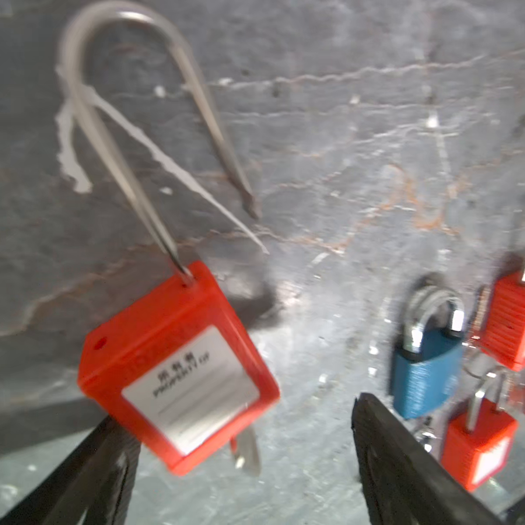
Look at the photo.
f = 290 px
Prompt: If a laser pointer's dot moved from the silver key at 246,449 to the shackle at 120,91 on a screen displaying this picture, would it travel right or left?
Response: left

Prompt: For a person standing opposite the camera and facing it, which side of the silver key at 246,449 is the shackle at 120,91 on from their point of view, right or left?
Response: right

